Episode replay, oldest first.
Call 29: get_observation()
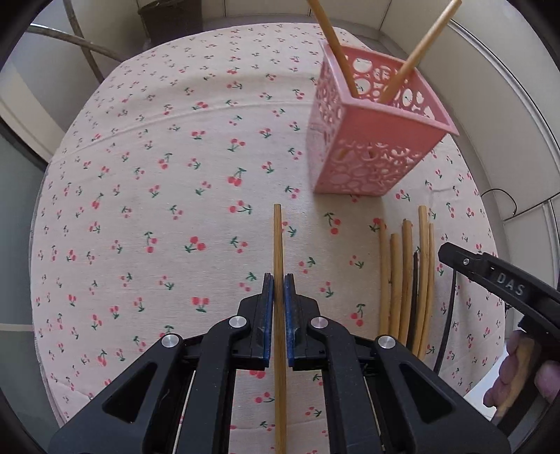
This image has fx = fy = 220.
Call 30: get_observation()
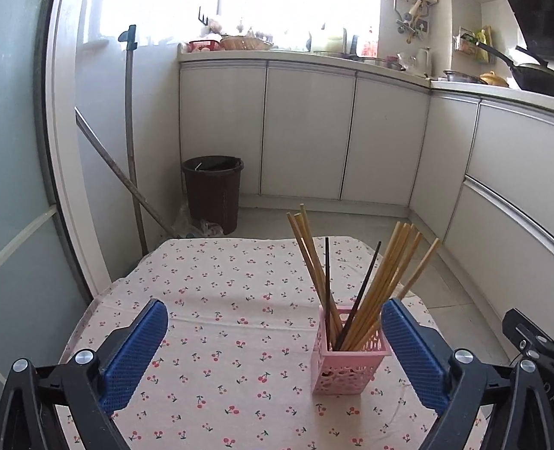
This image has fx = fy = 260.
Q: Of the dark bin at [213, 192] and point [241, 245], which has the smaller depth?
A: Point [241, 245].
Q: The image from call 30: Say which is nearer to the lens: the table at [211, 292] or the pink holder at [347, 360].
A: The pink holder.
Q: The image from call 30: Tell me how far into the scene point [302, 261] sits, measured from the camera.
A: 54.8 cm.
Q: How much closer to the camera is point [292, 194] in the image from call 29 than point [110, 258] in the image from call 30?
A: 47.3 cm.
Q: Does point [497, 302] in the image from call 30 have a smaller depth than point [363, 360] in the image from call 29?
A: No.
